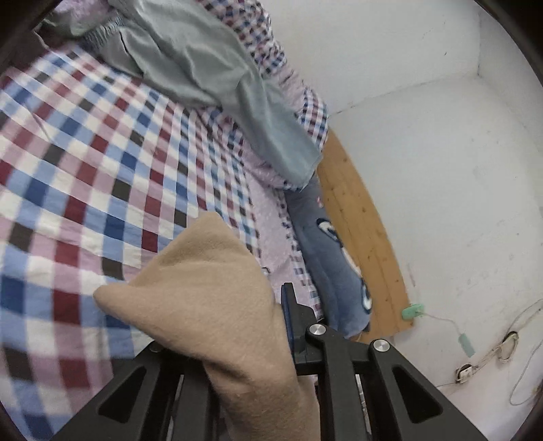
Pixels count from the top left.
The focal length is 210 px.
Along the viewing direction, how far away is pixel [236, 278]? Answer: 8.7cm
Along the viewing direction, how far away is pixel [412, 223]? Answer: 95.9cm
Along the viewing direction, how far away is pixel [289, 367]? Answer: 6.4cm
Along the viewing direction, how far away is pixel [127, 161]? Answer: 21.3cm
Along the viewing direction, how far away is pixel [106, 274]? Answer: 14.5cm
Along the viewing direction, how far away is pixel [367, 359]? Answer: 6.4cm
